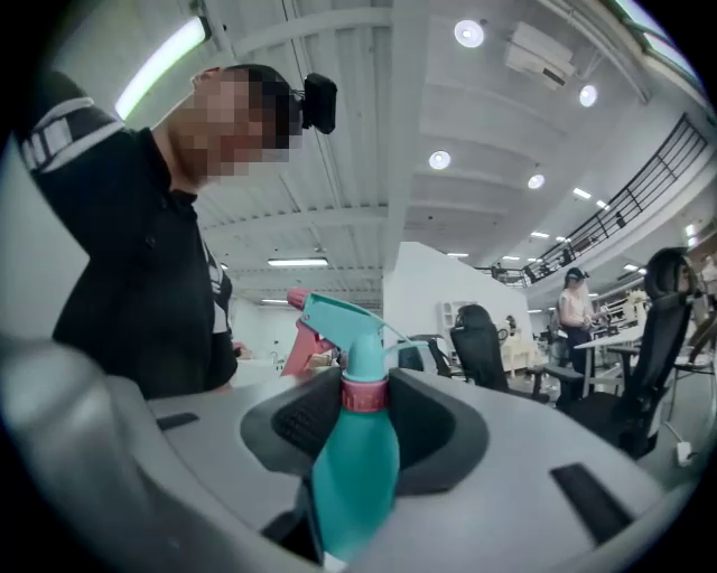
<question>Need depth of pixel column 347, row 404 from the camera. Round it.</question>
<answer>9 centimetres</answer>
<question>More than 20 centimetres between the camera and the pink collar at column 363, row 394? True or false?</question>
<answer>false</answer>
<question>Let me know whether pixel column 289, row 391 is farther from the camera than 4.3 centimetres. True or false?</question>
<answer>true</answer>
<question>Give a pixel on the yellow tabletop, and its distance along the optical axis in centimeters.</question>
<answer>I can't tell, because I don't see any yellow tabletop.</answer>
